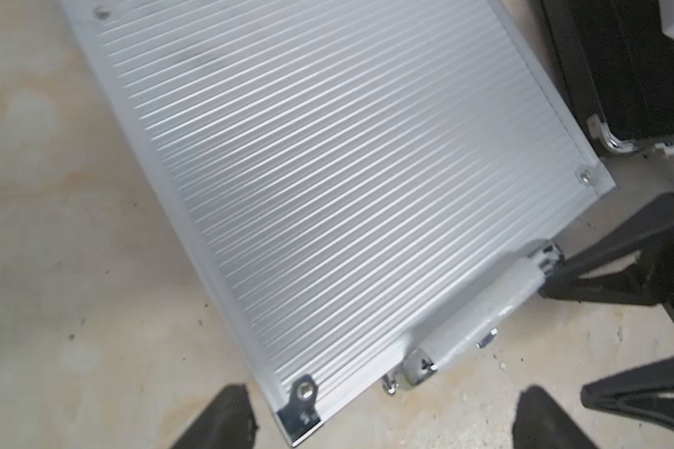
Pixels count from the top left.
Along the tool's pointing axis, how far past the tip is the handle at [476, 317]? Give it in meters. Answer in JSON.
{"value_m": 0.071}
Along the tool's pointing axis, how far past the tip is the silver case at [328, 130]? Give it in meters. Answer in JSON.
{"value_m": 0.117}
Is the handle at [476, 317] on the gripper's right or left side? Answer in JSON.
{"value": "right"}
How far left or right should I steer the arm to line up with the silver case at [328, 130]? Give it in meters. Answer in JSON. Count left as positive.
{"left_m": 0.020}
